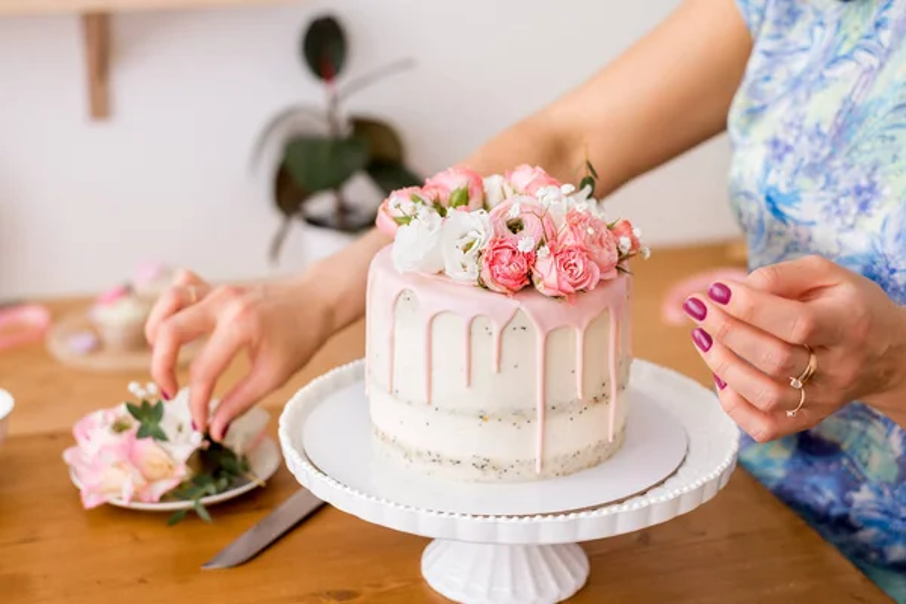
Operator: How far does the white plate at (x=538, y=527) lie from the point of view of this shot? Tell me briefly.
Robot: The depth of the white plate at (x=538, y=527) is 103.7 cm.
Operator: So how far away from us is the spot at (x=648, y=92) in this picture? Tell me briefly.
Robot: From the viewpoint of this photo, the spot at (x=648, y=92) is 139.4 cm away.
Operator: Distance of the cake at (x=499, y=326) from the lens? Tell me briefly.
Robot: From the viewpoint of this photo, the cake at (x=499, y=326) is 106.9 cm away.
